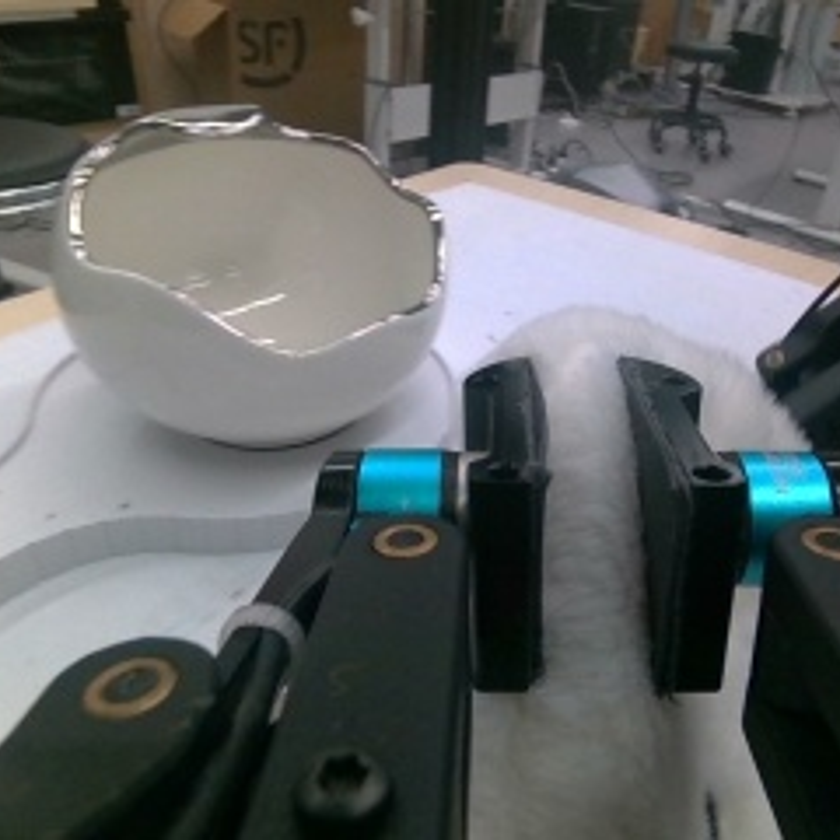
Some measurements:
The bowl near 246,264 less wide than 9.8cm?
no
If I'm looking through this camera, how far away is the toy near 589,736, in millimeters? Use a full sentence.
Relative to the camera, the toy near 589,736 sits at a depth of 86mm.
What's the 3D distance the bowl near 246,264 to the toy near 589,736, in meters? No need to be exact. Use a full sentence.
The bowl near 246,264 and the toy near 589,736 are 0.29m apart.
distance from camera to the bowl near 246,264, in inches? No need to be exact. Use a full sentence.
The bowl near 246,264 lies at roughly 13in from the camera.
